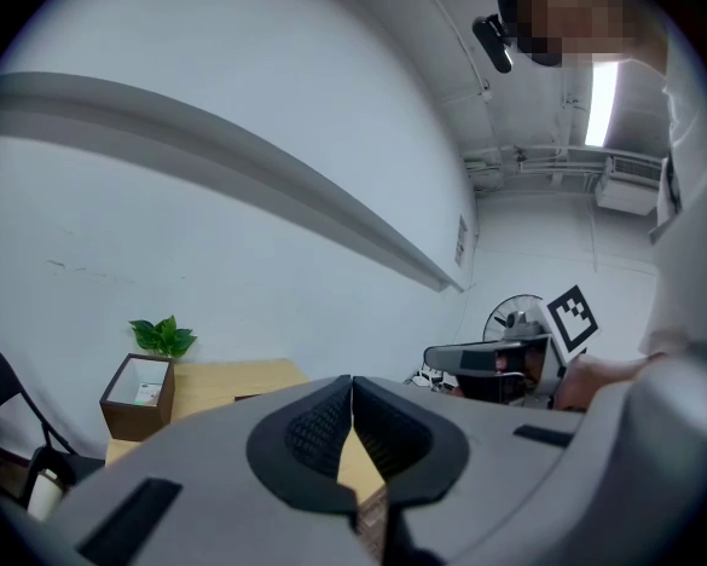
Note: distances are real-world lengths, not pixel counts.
The distance from the spot at pixel column 419, row 152 to the spot at pixel column 331, row 206 is 88 centimeters.
Looking at the spot at pixel column 419, row 152 and the spot at pixel column 455, row 195, what sits nearer the lens is the spot at pixel column 419, row 152.
The depth of the spot at pixel column 290, row 237 is 73 centimeters.
For the spot at pixel column 500, row 305 versus the spot at pixel column 342, row 296, closer to the camera is the spot at pixel column 342, row 296.
